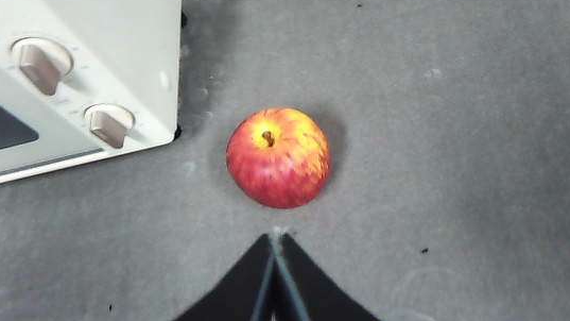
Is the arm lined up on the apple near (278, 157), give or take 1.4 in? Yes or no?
no
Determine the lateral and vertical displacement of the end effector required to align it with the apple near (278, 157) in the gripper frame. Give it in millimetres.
It's 2 mm right and 52 mm down.
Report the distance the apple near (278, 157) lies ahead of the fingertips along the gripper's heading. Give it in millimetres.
Around 196 mm to go.
